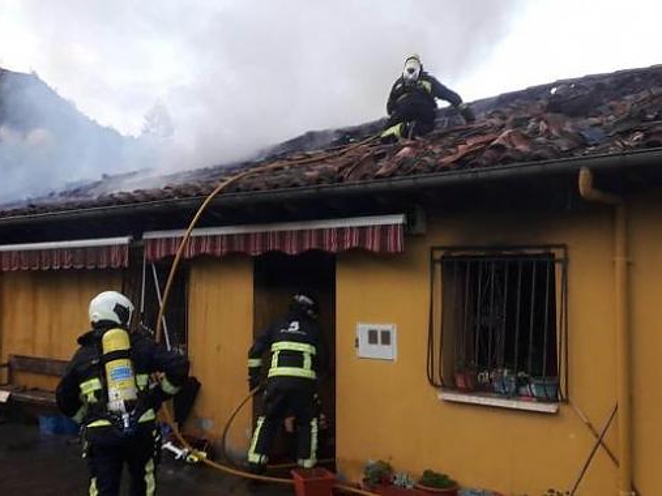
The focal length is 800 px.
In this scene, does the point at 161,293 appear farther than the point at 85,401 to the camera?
Yes

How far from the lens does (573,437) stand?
560 centimetres

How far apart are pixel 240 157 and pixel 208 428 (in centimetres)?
487

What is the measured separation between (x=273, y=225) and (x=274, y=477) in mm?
2363

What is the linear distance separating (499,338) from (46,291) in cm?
687

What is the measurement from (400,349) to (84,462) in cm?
368

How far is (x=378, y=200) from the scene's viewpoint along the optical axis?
6.47 metres

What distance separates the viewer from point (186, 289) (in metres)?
9.01

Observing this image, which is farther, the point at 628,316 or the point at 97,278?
the point at 97,278

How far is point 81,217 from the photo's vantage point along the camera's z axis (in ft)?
28.3

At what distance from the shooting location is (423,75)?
8.71 metres

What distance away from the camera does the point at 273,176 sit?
22.6 ft

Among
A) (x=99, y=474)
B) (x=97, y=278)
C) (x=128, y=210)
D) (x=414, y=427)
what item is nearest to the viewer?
(x=99, y=474)

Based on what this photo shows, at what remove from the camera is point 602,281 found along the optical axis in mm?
5528

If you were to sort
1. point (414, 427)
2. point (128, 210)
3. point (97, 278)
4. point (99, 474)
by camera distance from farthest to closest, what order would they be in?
point (97, 278)
point (128, 210)
point (414, 427)
point (99, 474)

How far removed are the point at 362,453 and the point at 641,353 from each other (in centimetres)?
262

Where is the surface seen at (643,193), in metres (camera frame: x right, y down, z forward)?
(2.10, -0.36, 5.33)

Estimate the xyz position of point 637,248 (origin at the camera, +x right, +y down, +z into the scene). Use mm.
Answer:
(2078, 4, 5365)

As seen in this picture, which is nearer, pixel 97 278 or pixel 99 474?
pixel 99 474

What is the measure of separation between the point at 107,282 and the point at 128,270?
1.84 ft

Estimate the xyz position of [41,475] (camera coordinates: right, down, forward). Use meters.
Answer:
(-2.77, 2.18, 7.65)

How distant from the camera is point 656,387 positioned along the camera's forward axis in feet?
17.3

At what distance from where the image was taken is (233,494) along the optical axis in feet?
22.6
